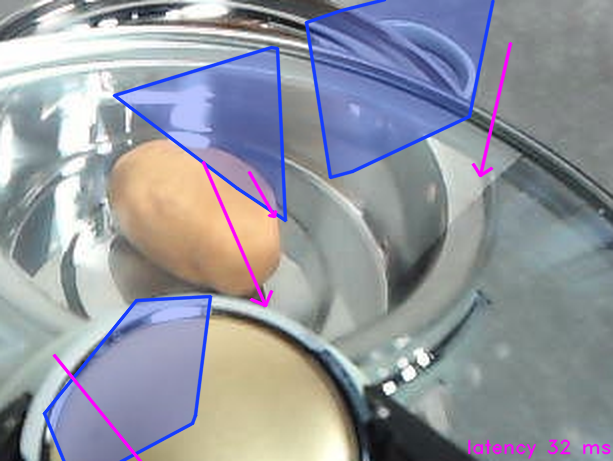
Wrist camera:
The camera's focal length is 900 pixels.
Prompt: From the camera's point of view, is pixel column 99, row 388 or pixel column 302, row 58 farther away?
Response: From the camera's viewpoint, the farther of pixel column 302, row 58 and pixel column 99, row 388 is pixel column 302, row 58.

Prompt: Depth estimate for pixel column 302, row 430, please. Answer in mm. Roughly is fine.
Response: The depth of pixel column 302, row 430 is 109 millimetres.

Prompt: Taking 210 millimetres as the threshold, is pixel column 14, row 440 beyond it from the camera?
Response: No.

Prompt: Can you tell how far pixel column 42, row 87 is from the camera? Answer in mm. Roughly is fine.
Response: The camera depth at pixel column 42, row 87 is 210 millimetres.

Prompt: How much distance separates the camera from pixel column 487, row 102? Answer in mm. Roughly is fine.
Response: Pixel column 487, row 102 is at a depth of 642 millimetres.

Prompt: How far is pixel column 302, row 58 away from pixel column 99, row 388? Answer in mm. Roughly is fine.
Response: The actual distance between pixel column 302, row 58 and pixel column 99, row 388 is close to 130 millimetres.

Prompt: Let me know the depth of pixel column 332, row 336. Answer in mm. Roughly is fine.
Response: Pixel column 332, row 336 appears at a camera distance of 221 millimetres.

